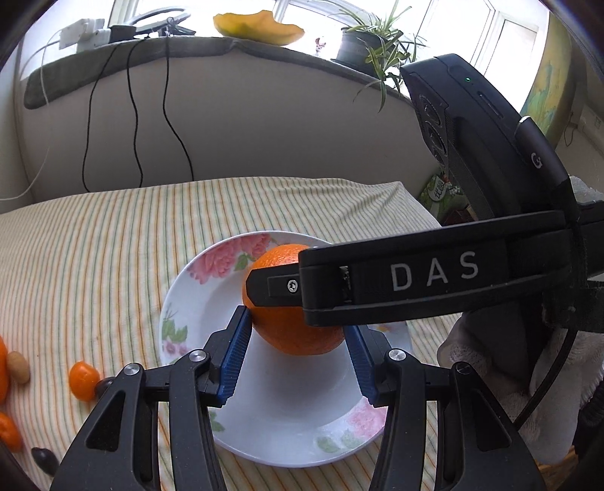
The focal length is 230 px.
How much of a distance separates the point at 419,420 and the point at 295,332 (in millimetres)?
74

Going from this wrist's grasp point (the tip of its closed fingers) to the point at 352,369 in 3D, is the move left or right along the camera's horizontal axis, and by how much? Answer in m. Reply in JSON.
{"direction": "right", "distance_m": 0.041}

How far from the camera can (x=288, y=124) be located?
0.418 m

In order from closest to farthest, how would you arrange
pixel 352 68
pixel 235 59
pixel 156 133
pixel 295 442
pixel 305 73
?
pixel 295 442 < pixel 235 59 < pixel 156 133 < pixel 305 73 < pixel 352 68

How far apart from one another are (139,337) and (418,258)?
18.1 cm

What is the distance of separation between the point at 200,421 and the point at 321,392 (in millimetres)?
118

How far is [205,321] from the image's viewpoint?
0.478 feet

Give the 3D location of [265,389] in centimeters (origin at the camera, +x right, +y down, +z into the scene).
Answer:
(-2.2, 9.2, 13.5)

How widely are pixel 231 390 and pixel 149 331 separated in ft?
0.366

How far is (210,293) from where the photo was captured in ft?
0.524

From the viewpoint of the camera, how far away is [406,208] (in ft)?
1.233

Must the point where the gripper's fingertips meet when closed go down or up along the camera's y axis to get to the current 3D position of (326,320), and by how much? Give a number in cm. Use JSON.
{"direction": "up", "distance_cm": 1.7}

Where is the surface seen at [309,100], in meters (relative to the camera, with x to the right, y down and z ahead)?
(0.023, -0.299, 0.392)

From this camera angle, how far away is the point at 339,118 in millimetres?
446

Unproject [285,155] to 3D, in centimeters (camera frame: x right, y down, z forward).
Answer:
(-2.7, -20.9, 47.3)

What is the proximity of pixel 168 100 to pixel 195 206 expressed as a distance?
0.750ft

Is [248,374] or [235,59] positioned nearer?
[248,374]

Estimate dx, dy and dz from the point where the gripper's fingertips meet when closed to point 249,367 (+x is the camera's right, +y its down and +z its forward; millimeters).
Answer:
(-33, 44, 12)

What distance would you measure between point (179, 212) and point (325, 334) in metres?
0.203

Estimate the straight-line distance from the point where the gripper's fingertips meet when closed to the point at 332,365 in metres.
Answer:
0.064

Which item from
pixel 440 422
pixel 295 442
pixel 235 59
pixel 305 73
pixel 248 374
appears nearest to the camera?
pixel 440 422

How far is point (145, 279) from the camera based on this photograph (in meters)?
0.167

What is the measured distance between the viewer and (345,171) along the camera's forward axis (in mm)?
572

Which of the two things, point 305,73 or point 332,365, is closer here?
point 332,365

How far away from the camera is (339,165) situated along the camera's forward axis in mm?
549

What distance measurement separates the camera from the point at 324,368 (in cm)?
15.7

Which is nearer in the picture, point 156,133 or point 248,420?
point 248,420
